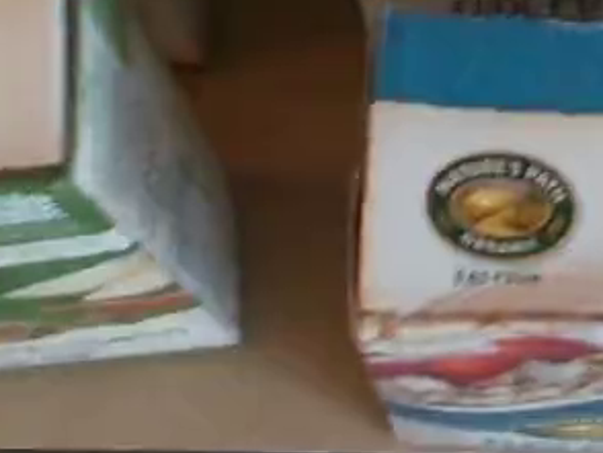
Hey, which is nearer the camera, the spot at pixel (x=405, y=150) or the spot at pixel (x=275, y=128)?
Answer: The spot at pixel (x=405, y=150)
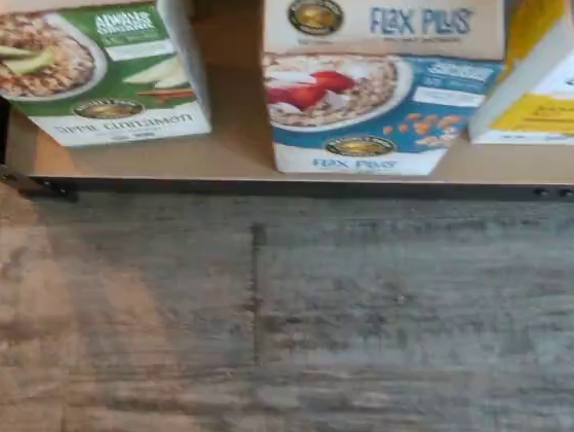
Hey, which is nearer the camera, the spot at pixel (x=86, y=375) or the spot at pixel (x=396, y=37)?
Answer: The spot at pixel (x=396, y=37)
